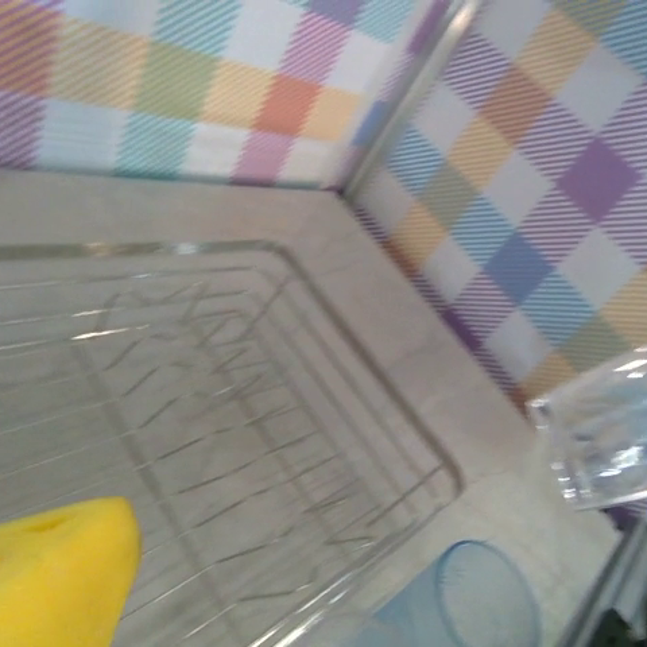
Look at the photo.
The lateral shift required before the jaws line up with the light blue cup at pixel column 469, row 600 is two inches to the right.
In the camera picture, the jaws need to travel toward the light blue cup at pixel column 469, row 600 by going down.
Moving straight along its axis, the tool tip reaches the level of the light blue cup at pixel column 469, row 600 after six inches.
